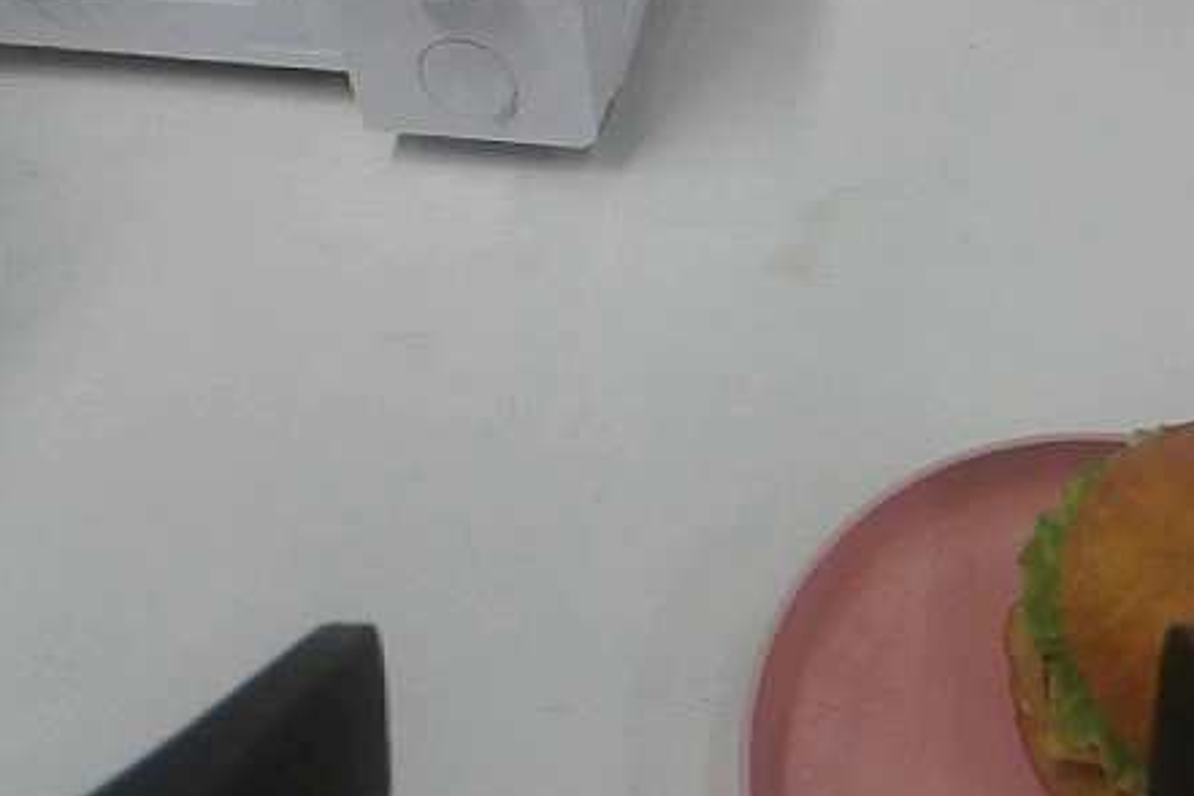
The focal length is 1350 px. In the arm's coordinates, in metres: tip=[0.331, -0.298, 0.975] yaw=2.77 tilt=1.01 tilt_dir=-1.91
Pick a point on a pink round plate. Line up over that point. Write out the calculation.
Pink round plate: at (911, 783)
Spot straight below the gripper: below the picture
Error right in the picture ≈ 0.028 m
Error up in the picture ≈ 0.079 m
Picture right, in the arm's axes = (cos(yaw), sin(yaw)) = (cos(2.77), sin(2.77)) = (-0.932, 0.363)
Picture up, in the arm's axes = (-sin(yaw), cos(yaw)) = (-0.363, -0.932)
Move = error right × picture right + error up × picture up = 0.028 × (-0.932, 0.363) + 0.079 × (-0.363, -0.932) = (-0.055, -0.063) m
Target = tip + move = (0.331, -0.298) + (-0.055, -0.063) = (0.276, -0.361) m
Length of the move = √((-0.055)² + (-0.063)²) = 0.084 m
Lined up already (within 0.02 m)? 0.084 ≥ 0.02, so no
